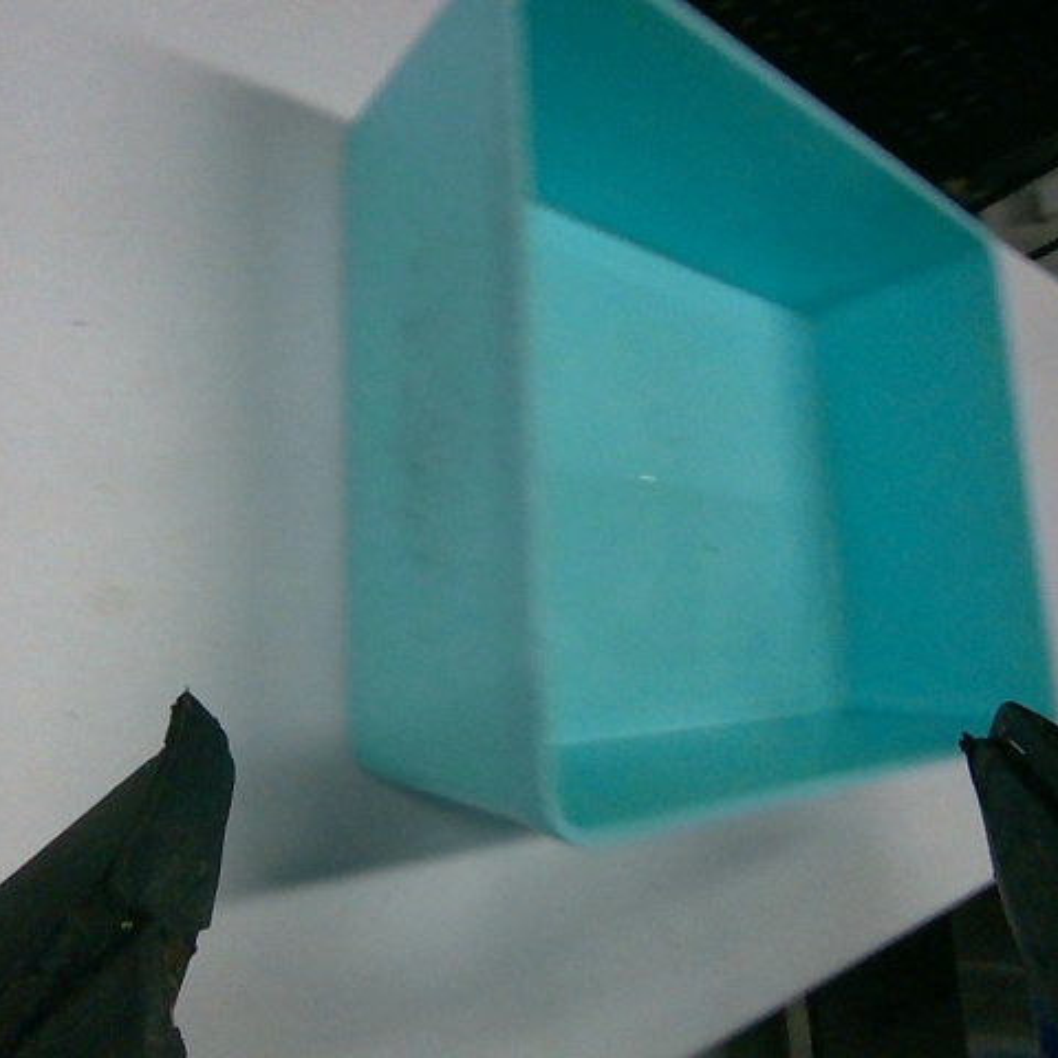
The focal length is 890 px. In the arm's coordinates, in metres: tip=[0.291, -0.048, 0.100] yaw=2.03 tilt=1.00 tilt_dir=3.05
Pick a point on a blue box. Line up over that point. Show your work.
Blue box: pixel (688, 508)
Where the gripper would land: (144, 781)
Gap right in the image: about 0.220 m
Gap up in the image: about 0.115 m
Image right, in the arm's axes = (cos(yaw), sin(yaw)) = (cos(2.03), sin(2.03)) = (-0.443, 0.896)
Image up, in the arm's axes = (-sin(yaw), cos(yaw)) = (-0.896, -0.443)
Move = gap right * image right + gap up * image up = 0.220 * (-0.443, 0.896) + 0.115 * (-0.896, -0.443) = (-0.201, 0.146) m
New position = tip + move = (0.291, -0.048) + (-0.201, 0.146) = (0.090, 0.098) m
Distance to move = sqrt((-0.201)^2 + 0.146^2) = 0.248 m
Already lined up (within 0.02 m)? 0.248 >= 0.02, so no
